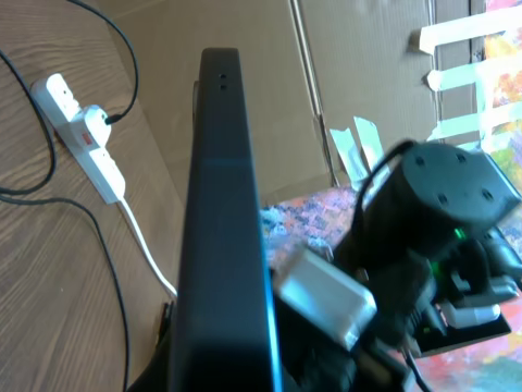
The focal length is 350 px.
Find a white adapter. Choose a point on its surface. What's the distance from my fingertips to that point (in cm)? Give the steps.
Where the fingertips would meet: at (218, 322), depth ~ 9.5 cm
White adapter: at (79, 124), depth ~ 47.0 cm
Ahead = object depth - fingertip depth = 47.0 - 9.5 = 37.5 cm
Right of the fingertips ~ -18.9 cm
Down from the fingertips ~ -13.0 cm
Straight-line distance = sqrt(ahead**2 + right**2 + down**2) = sqrt(37.5**2 + (-18.9)**2 + (-13.0)**2) = 44.0 cm
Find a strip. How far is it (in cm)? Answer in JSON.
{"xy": [497, 21], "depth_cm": 85.1}
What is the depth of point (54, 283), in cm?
38.9
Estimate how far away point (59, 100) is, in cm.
46.6
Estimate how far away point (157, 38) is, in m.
0.86
